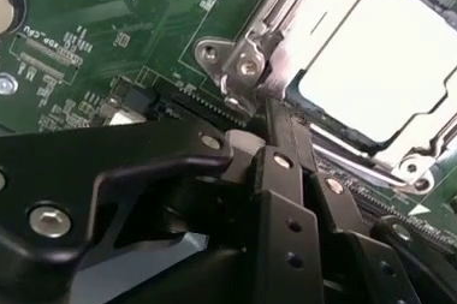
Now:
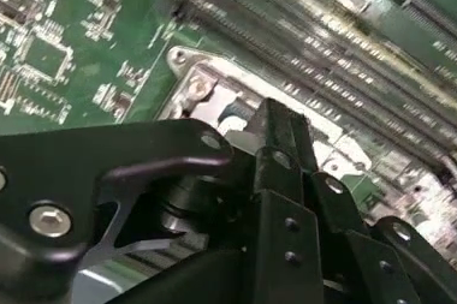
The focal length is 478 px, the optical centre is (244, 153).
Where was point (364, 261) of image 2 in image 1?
on the gripper
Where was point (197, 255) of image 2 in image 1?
on the gripper
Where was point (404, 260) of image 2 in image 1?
on the gripper
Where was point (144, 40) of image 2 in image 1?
out of view
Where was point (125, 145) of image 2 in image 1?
on the gripper
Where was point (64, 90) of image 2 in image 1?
out of view
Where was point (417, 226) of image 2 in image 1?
out of view
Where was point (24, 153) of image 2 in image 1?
on the gripper
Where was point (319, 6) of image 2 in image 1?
out of view
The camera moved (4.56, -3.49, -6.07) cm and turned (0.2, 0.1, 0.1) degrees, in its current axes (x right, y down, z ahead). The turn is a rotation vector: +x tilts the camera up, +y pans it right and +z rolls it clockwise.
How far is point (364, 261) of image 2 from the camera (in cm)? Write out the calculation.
Same point in image 1: it moves with the camera, so can't triangulate
Estimated depth ≈ 9.2 cm
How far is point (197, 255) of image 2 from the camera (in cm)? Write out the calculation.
Same point in image 1: it moves with the camera, so can't triangulate
Estimated depth ≈ 8.6 cm
